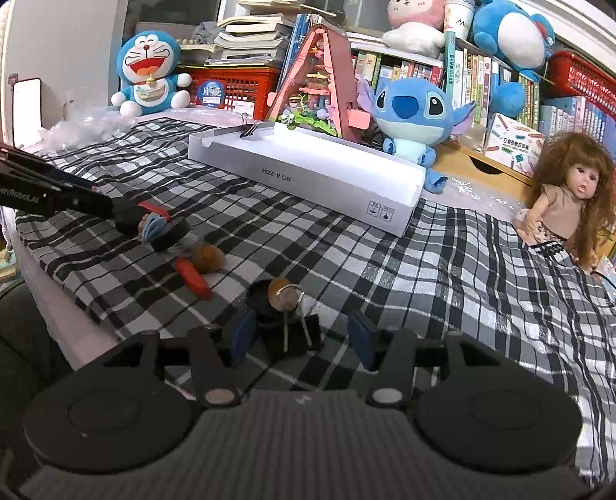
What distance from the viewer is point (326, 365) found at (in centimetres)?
14.8

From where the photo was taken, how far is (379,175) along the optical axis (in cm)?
42.3

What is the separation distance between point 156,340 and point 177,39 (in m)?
0.845

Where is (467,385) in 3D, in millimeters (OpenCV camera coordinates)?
(38, 33, 53)

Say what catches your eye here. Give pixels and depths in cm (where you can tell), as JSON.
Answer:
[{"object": "black binder clip", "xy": [293, 335], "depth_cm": 15.1}, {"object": "white open box", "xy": [308, 173], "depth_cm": 29.0}, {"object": "brown bobble", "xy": [283, 296], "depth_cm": 15.1}, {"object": "doll", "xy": [570, 208]}]

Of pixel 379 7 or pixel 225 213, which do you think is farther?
pixel 379 7

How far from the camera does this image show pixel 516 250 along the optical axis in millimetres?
298

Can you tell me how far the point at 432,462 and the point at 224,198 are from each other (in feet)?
0.897

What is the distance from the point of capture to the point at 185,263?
18.2 centimetres

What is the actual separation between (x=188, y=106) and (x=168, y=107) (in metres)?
0.058

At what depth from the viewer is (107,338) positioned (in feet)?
0.411

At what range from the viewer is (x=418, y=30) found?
1.526ft

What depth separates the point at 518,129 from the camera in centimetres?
40.4

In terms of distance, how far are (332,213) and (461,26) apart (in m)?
0.553

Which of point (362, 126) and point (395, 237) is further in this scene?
point (362, 126)

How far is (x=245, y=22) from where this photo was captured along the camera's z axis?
1.722 feet

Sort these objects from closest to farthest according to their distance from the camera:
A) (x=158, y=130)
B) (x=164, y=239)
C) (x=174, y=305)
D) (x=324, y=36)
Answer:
1. (x=174, y=305)
2. (x=164, y=239)
3. (x=324, y=36)
4. (x=158, y=130)

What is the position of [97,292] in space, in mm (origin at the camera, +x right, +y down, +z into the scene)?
(-127, 29, 141)
